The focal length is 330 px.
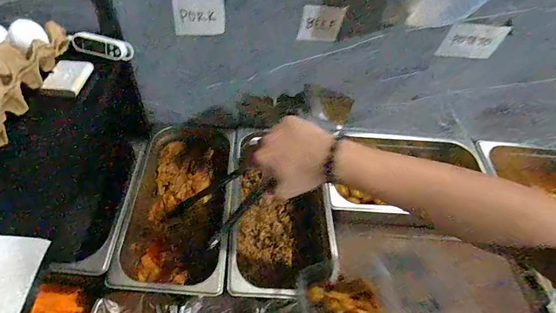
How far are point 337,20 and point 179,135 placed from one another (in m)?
0.36

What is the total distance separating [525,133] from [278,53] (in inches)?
20.05

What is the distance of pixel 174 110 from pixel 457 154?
0.58 m

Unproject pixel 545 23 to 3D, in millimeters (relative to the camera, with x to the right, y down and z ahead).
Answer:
(326, -166, 435)

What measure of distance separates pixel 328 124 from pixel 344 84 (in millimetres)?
91

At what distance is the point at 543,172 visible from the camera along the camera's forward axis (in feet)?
2.62

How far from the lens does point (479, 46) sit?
0.53 m

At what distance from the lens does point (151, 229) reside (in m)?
0.58

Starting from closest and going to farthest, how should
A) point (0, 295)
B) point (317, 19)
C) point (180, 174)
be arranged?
point (0, 295), point (317, 19), point (180, 174)

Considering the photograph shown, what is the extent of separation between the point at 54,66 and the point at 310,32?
0.37 meters

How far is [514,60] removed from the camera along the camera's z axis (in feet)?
1.79

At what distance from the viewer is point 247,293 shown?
485 millimetres

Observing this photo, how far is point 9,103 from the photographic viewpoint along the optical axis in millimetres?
338

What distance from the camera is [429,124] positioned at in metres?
0.68

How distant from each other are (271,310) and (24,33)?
0.53 metres

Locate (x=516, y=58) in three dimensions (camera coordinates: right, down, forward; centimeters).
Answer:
(36.2, -15.2, 54.0)

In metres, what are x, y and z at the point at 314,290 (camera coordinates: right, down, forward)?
(0.047, 0.183, 0.466)

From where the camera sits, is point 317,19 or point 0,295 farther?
point 317,19

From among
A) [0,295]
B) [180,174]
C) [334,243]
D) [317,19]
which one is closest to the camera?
[0,295]

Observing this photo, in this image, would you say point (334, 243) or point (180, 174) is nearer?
point (334, 243)

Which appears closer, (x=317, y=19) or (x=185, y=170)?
(x=317, y=19)

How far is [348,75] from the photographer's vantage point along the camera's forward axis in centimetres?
60.0

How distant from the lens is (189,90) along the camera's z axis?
23.55 inches
